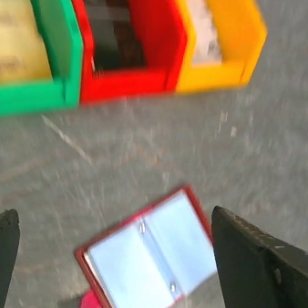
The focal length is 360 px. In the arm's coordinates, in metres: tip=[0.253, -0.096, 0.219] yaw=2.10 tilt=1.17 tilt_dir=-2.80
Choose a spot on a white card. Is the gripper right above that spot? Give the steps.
White card: pixel (204, 30)
Spot straight below the gripper: (26, 249)
Offset right in the picture ≈ 0.211 m
Offset up in the picture ≈ 0.287 m
Picture right, in the arm's axes = (cos(yaw), sin(yaw)) = (cos(2.10), sin(2.10)) = (-0.505, 0.863)
Picture up, in the arm's axes = (-sin(yaw), cos(yaw)) = (-0.863, -0.505)
Move = offset right × picture right + offset up × picture up = 0.211 × (-0.505, 0.863) + 0.287 × (-0.863, -0.505) = (-0.354, 0.037) m
Goal = tip + move = (0.253, -0.096) + (-0.354, 0.037) = (-0.101, -0.059) m
Distance to move = √((-0.354)² + 0.037²) = 0.356 m
Lined up (within 0.02 m)? 0.356 ≥ 0.02, so no
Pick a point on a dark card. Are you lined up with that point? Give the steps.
Dark card: pixel (109, 30)
Spot straight below the gripper: (26, 249)
Offset right in the picture ≈ 0.077 m
Offset up in the picture ≈ 0.250 m
Picture right, in the arm's axes = (cos(yaw), sin(yaw)) = (cos(2.10), sin(2.10)) = (-0.505, 0.863)
Picture up, in the arm's axes = (-sin(yaw), cos(yaw)) = (-0.863, -0.505)
Move = offset right × picture right + offset up × picture up = 0.077 × (-0.505, 0.863) + 0.250 × (-0.863, -0.505) = (-0.255, -0.060) m
Goal = tip + move = (0.253, -0.096) + (-0.255, -0.060) = (-0.002, -0.156) m
Distance to move = √((-0.255)² + (-0.060)²) = 0.262 m
Lined up (within 0.02 m)? 0.262 ≥ 0.02, so no
